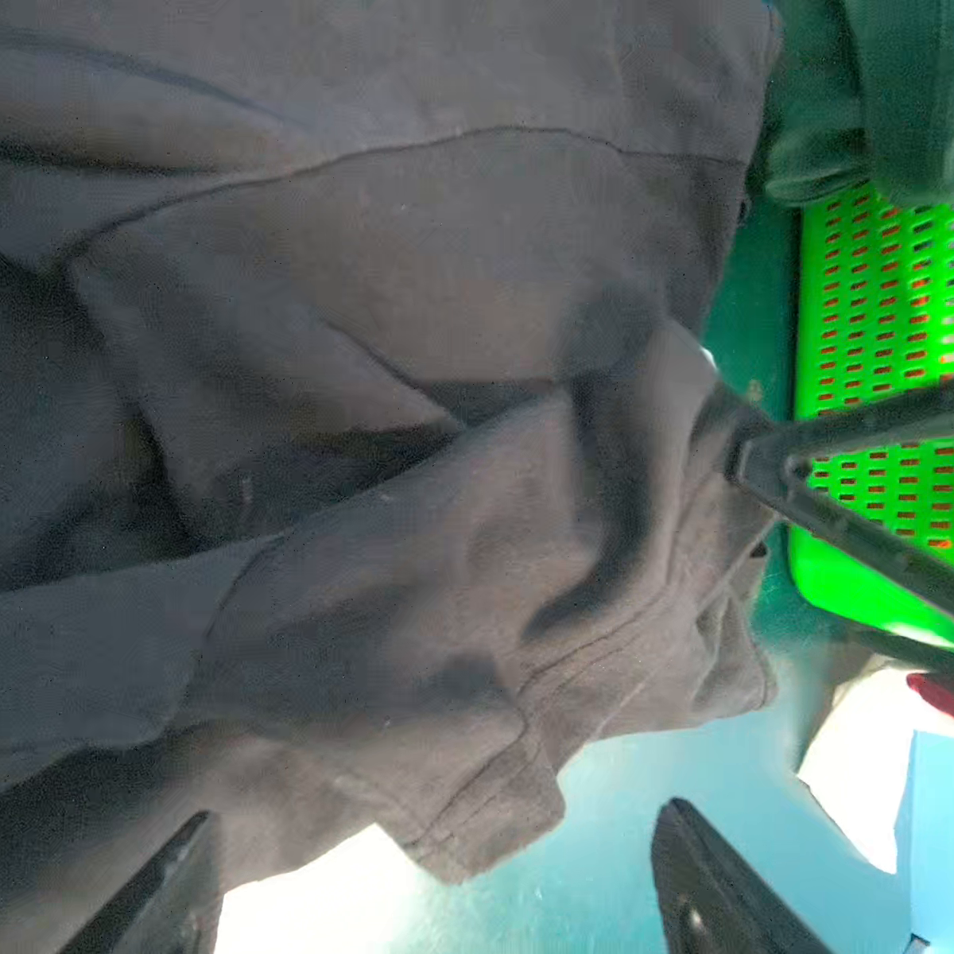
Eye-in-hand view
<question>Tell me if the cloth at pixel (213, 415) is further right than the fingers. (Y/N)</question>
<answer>N</answer>
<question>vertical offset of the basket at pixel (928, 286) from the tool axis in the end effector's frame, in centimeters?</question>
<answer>Up: 6.2 cm</answer>
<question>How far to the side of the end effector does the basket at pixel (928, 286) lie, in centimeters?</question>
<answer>Right: 20.8 cm</answer>
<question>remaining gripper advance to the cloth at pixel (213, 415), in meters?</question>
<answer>0.050 m</answer>
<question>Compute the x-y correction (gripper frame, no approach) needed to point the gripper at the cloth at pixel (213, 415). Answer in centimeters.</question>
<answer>Left: 4.7 cm; up: 5.1 cm</answer>
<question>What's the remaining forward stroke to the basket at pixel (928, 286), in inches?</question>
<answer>6.7 in</answer>
